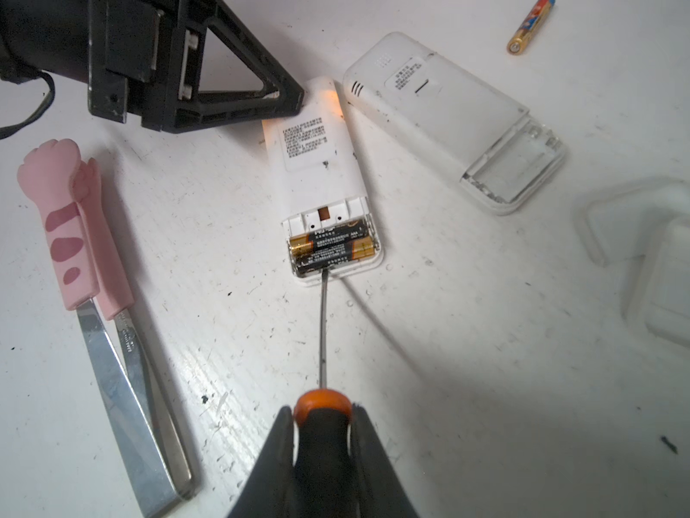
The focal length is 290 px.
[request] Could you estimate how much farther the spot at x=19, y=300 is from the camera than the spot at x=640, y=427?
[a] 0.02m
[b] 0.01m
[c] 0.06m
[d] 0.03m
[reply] c
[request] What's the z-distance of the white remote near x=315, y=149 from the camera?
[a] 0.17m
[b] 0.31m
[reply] a
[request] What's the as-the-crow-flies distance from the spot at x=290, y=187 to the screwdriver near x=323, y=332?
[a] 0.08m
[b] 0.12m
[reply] a
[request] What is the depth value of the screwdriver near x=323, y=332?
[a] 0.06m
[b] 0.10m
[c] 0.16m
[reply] c
